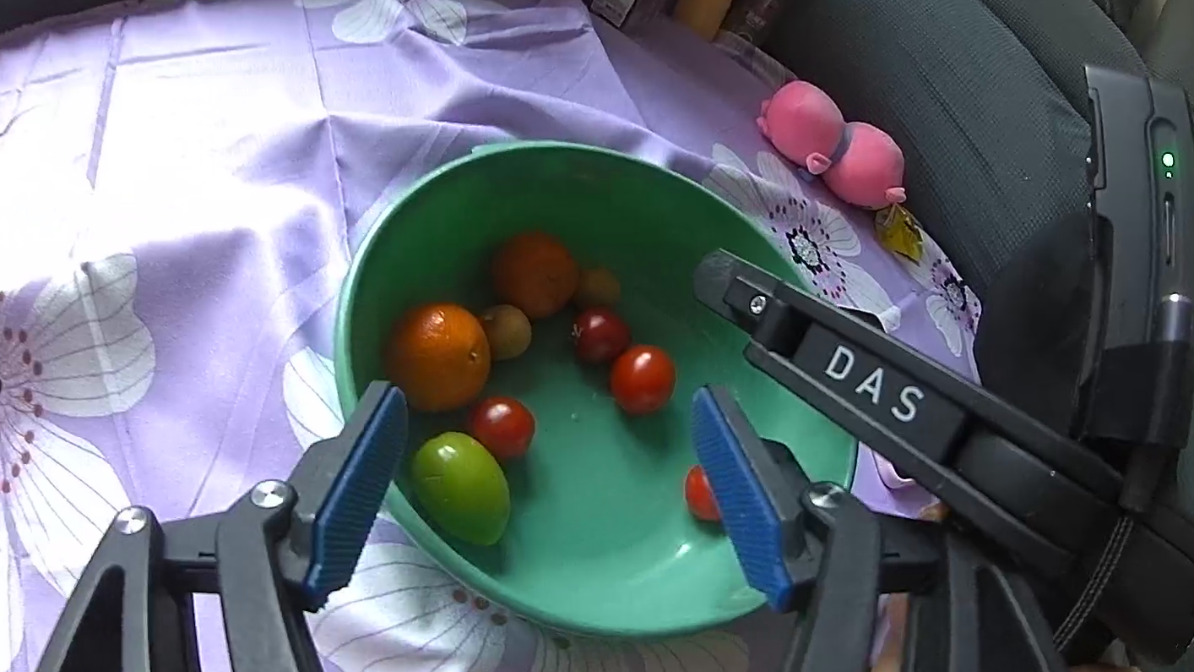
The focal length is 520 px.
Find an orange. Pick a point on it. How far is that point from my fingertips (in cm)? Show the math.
Where the fingertips would meet: at (554, 395), depth ≈ 13.1 cm
Orange: at (437, 357), depth ≈ 19.0 cm
Forward = object depth − fingertip depth = 19.0 − 13.1 = 5.9 cm
Right of the fingertips ≈ -4.4 cm
Down from the fingertips ≈ 0.2 cm
Straight-line distance = √(forward² + right² + down²) = √(5.9² + (-4.4)² + 0.2²) = 7.4 cm
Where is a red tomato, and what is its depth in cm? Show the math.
Pixel: (644, 372)
Edge pixels: (642, 346), (642, 413)
Span in the image = 413 − 346 = 67 px
Actual span ≈ 3.2 cm
Depth = focal length × actual span / span in the image = 520 × 3.2 / 67 = 24.8 cm
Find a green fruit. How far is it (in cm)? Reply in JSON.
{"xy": [461, 490], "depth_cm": 16.9}
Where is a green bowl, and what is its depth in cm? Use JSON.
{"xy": [602, 548], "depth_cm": 19.4}
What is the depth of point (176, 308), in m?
0.183
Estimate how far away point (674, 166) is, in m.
0.351
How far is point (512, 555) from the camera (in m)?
0.181
